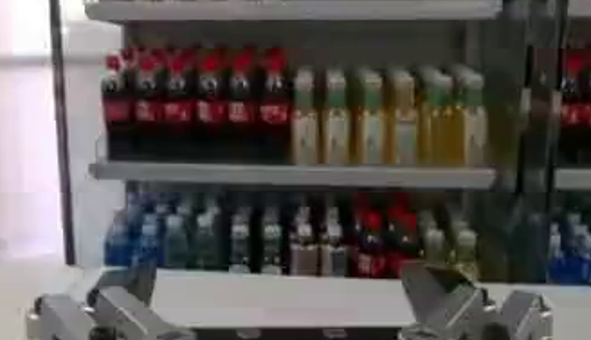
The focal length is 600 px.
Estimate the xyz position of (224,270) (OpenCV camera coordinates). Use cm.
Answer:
(-16.7, 23.0, 138.1)

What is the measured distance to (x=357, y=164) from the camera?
133.3 centimetres

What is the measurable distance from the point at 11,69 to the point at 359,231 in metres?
1.327

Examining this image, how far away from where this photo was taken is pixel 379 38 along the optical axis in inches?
61.51

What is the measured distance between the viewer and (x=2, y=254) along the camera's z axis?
206.4cm

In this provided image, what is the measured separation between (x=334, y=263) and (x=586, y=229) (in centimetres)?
57.5

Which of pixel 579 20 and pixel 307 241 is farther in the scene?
pixel 579 20

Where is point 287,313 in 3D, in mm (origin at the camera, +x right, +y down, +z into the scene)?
(-9, 129, 550)

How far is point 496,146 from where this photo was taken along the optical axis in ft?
4.263

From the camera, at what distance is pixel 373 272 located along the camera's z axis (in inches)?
53.62

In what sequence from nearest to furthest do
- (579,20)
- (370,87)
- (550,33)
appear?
(550,33) → (370,87) → (579,20)

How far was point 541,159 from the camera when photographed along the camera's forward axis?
1194mm

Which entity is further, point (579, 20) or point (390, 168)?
point (579, 20)

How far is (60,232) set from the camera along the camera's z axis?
2.059m

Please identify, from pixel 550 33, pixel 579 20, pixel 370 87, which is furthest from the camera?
pixel 579 20

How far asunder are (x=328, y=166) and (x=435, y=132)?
0.792 feet

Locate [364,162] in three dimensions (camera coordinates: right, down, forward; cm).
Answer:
(14.8, -1.8, 132.6)

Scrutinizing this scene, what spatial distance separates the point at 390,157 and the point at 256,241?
1.194ft

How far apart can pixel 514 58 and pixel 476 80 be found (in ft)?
0.313

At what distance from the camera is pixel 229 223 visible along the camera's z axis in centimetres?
143.7

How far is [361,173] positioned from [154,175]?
1.497 feet

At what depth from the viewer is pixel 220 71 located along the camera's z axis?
1.314m

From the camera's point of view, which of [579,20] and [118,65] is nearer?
[118,65]
